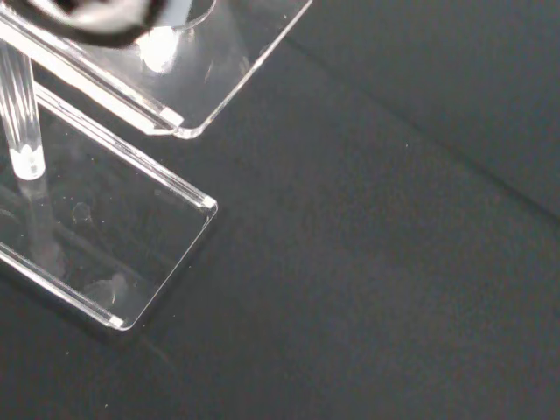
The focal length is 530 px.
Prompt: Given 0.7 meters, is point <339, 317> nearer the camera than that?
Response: yep

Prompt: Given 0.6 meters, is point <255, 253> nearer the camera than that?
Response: yep

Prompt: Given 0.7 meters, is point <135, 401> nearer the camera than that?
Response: yep

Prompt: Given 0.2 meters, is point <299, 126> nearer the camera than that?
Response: nope

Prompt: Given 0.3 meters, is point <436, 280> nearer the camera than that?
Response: nope

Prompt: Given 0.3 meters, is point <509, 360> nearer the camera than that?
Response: nope

